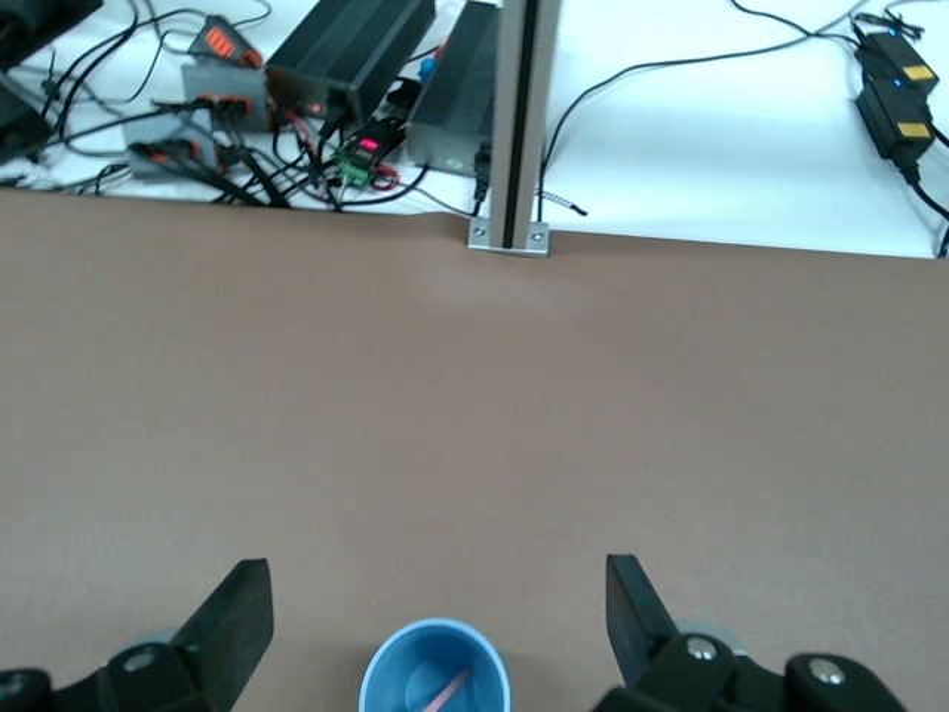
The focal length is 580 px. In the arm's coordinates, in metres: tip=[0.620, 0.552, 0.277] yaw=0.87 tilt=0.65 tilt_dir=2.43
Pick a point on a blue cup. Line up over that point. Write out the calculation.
Blue cup: at (436, 660)
Spot straight below the gripper: (455, 627)
Error right in the image ≈ -0.014 m
Error up in the image ≈ -0.013 m
Image right, in the arm's axes = (cos(yaw), sin(yaw)) = (cos(0.87), sin(0.87)) = (0.645, 0.764)
Image up, in the arm's axes = (-sin(yaw), cos(yaw)) = (-0.764, 0.645)
Move = error right × image right + error up × image up = -0.014 × (0.645, 0.764) + (-0.013) × (-0.764, 0.645) = (0.001, -0.019) m
New position = tip + move = (0.620, 0.552) + (0.001, -0.019) = (0.621, 0.533) m
Distance to move = √(0.001² + (-0.019)²) = 0.019 m
Lined up before moving (within 0.02 m)? 0.019 < 0.02, so yes
